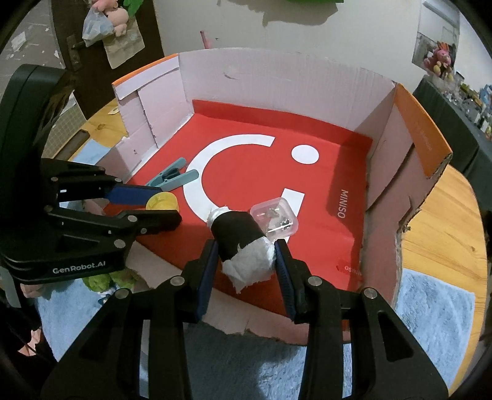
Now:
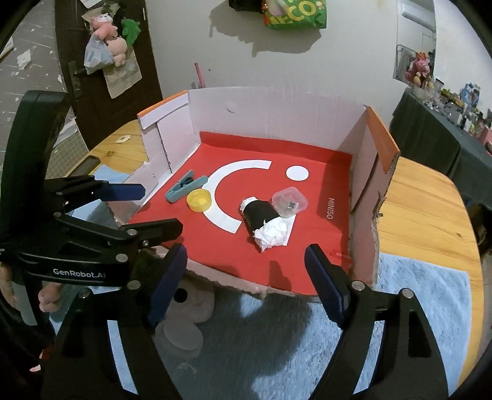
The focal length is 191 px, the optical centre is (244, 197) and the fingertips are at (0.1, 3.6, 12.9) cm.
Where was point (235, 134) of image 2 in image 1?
[234, 104]
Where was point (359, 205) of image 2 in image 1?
[378, 204]
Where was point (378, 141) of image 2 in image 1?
[414, 130]
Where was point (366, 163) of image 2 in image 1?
[392, 153]
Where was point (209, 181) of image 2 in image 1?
[198, 158]
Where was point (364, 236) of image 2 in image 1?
[383, 248]
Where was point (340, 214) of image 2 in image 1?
[353, 213]
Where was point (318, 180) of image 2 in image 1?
[330, 165]
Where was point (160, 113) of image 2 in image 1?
[142, 80]
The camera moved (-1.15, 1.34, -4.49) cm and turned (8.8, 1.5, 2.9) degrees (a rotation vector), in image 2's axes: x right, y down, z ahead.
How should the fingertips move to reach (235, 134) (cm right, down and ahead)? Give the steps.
Same point in image 1: (234, 104)
Lens distortion: small
With the camera's turn undone = (234, 104) rotated by (-8.8, -1.5, -2.9) degrees = (226, 139)
Shift in x = 226 - 235 = -9 px, too small to triangulate
Depth ~ 29.1 cm
Right of the camera ~ -1.6 cm
Down from the camera ~ -10.0 cm
From the fingertips = (right, down, depth) - fingertips = (-1.6, -10.0, 29.1) - (0.1, 3.6, 12.9) = (-1.7, -13.6, 16.2) cm
Between the fingers? no
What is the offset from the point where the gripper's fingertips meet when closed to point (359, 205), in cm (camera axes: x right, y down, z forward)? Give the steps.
Same point in image 1: (378, 204)
Lens distortion: large, but it has little effect on this depth
With the camera's turn undone = (378, 204) rotated by (-8.8, -1.5, -2.9) degrees = (373, 227)
Shift in y = 227 - 205 = 22 px
Pixels from centre = 227 - 197 = 30 px
Depth = (focal length * move down - pixels from centre * move ahead) / shift = (191 * 1.34 - 30 * (-4.49)) / 22 = (255.94 - (-134.7)) / 22 = 390.64 / 22 = 17.8 cm
Right of the camera ~ 12.2 cm
Down from the camera ~ 0.8 cm
From the fingertips = (right, down, depth) - fingertips = (12.2, 0.8, 17.8) - (0.1, 3.6, 12.9) = (12.1, -2.8, 4.9) cm
Between the fingers? no
